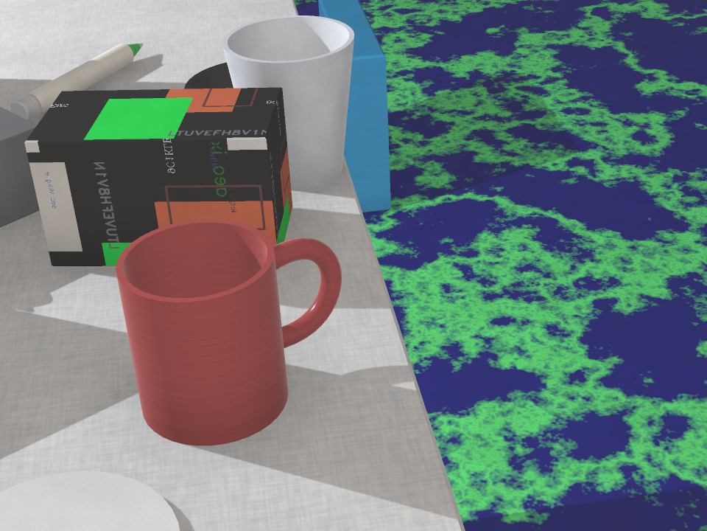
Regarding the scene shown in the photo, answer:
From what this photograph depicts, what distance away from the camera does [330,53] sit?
645mm

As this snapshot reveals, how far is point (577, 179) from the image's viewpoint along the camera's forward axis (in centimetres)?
221.7

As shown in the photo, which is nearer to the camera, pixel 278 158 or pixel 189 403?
pixel 189 403

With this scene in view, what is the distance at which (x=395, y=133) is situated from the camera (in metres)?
2.434

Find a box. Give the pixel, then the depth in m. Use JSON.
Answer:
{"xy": [157, 166], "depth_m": 0.590}

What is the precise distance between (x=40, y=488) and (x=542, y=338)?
4.502ft

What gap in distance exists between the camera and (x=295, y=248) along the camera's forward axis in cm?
50.5

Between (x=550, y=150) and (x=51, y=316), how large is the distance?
6.070 feet

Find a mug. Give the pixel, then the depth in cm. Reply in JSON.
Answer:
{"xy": [219, 338], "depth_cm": 46.6}

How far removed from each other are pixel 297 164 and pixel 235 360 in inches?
9.04

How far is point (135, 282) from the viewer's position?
0.499m

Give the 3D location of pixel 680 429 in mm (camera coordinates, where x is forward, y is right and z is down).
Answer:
(1576, 455, 228)

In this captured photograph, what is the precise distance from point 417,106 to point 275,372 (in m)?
2.100

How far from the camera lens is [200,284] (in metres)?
0.525

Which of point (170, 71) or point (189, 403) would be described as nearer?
point (189, 403)

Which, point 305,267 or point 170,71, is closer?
point 305,267

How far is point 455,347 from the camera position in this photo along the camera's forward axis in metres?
1.765

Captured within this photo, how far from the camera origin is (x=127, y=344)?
0.562 metres

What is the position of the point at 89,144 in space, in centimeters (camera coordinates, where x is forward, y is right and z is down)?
(58.6, -13.7, -6.3)
